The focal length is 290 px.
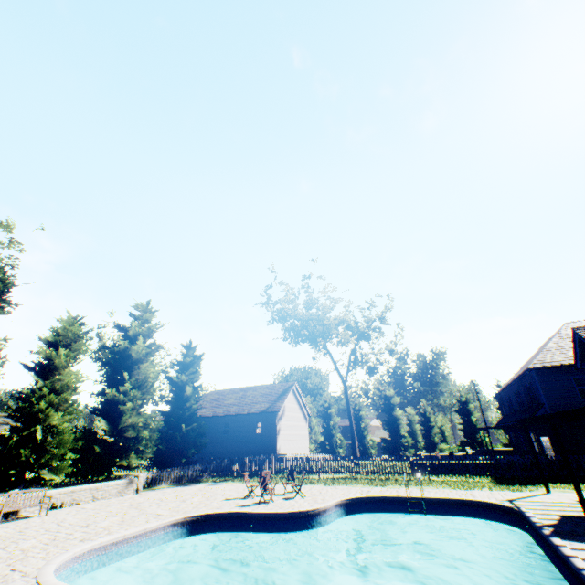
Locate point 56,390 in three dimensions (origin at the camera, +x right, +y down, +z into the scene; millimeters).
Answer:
(-13834, 5753, 17125)

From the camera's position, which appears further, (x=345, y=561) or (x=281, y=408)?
(x=281, y=408)

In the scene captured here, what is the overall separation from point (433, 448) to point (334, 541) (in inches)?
1557

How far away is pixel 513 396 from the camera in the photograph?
29.6 metres

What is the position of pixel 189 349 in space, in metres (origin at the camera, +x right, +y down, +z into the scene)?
(-10.68, 5.93, 30.38)

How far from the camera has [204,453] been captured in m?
39.2

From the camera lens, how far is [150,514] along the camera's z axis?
41.0 ft

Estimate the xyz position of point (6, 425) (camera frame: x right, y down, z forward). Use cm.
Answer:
(-3081, 1434, 3155)

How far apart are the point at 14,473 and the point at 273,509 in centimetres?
1324

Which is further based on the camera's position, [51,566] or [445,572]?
[445,572]

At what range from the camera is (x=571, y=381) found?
21078 millimetres

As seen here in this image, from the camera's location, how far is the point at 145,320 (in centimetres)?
2466

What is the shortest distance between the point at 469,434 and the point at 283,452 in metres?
27.5

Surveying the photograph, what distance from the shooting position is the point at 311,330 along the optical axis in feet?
136

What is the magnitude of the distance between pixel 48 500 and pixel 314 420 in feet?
216

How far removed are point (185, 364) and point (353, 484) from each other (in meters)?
18.6

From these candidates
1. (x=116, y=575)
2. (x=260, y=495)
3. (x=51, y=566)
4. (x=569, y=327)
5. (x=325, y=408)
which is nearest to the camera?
(x=51, y=566)

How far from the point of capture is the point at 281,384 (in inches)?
1709

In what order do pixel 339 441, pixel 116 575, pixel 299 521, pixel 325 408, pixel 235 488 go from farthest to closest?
1. pixel 325 408
2. pixel 339 441
3. pixel 235 488
4. pixel 299 521
5. pixel 116 575

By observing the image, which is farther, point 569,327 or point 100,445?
point 569,327

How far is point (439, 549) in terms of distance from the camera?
42.5ft

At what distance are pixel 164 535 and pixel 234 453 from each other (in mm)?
28864

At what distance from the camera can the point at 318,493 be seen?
52.2 feet
